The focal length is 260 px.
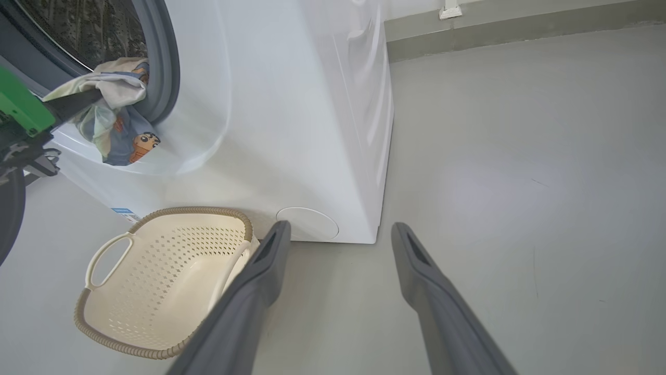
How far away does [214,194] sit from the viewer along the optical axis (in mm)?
396

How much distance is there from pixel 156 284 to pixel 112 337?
0.425 feet

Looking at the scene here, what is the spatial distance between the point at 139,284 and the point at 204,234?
0.447 ft

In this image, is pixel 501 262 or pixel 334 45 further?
pixel 501 262

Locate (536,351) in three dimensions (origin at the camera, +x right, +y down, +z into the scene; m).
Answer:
(0.233, 0.189, 0.280)

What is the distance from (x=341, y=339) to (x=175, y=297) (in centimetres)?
34.0

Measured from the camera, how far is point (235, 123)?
276mm

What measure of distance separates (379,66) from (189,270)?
1.736 feet

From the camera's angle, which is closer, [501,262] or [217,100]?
[217,100]

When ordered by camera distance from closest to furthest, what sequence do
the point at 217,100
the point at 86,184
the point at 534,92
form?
the point at 217,100, the point at 86,184, the point at 534,92

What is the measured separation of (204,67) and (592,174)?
1.902 ft

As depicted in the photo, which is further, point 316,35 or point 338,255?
point 338,255

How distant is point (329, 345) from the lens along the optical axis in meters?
0.349

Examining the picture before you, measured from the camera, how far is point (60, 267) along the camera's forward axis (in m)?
0.639

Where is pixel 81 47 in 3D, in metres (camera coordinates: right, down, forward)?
(-0.380, -0.210, 0.364)

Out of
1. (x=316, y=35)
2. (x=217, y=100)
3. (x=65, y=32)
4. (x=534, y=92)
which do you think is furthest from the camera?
(x=534, y=92)

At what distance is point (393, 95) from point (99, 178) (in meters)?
0.698

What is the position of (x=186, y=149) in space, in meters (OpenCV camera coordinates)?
(-0.200, -0.051, 0.347)

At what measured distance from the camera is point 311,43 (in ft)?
0.634

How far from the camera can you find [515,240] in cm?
37.0

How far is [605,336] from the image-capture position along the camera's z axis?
269 millimetres

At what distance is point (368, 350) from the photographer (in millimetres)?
331

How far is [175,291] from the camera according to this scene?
1.597 feet
